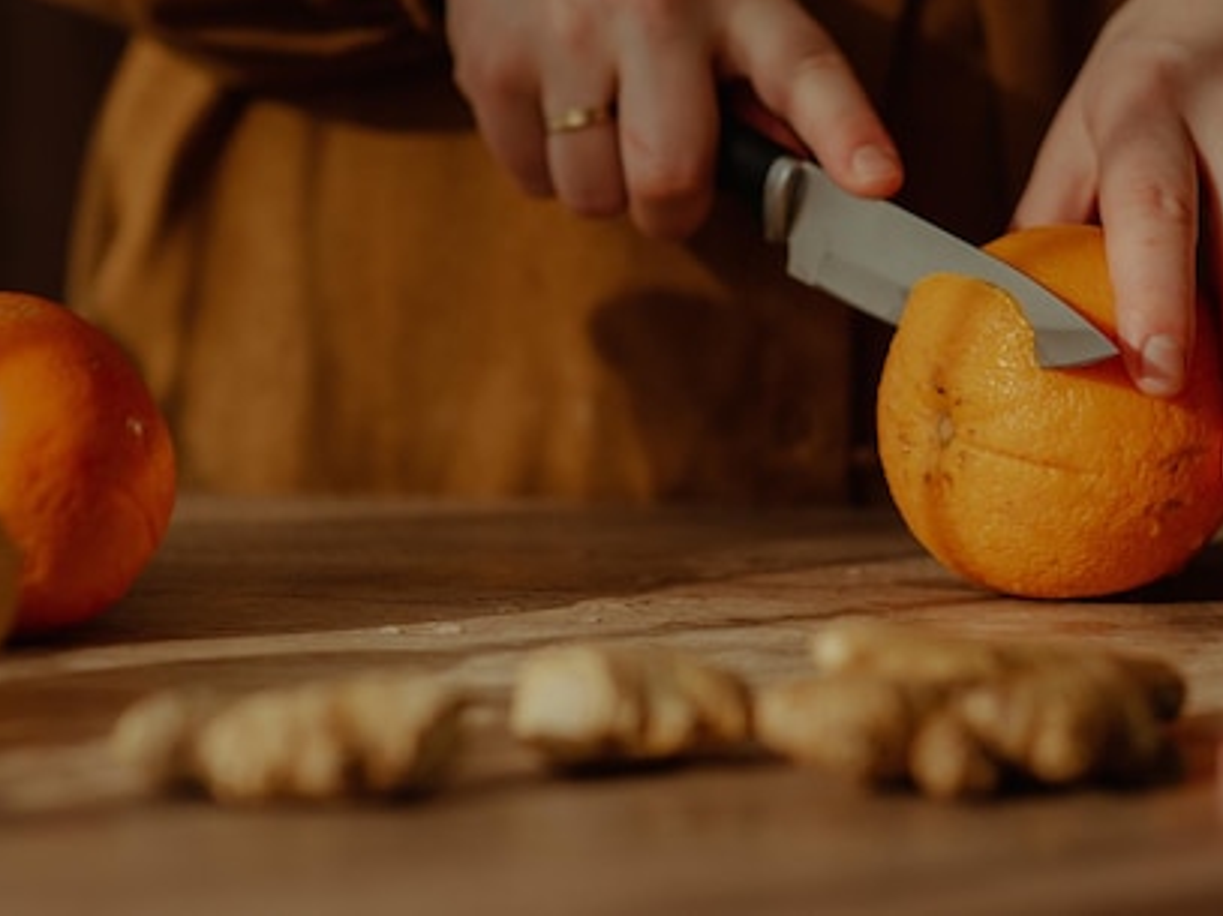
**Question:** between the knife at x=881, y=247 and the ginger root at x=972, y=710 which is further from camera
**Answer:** knife

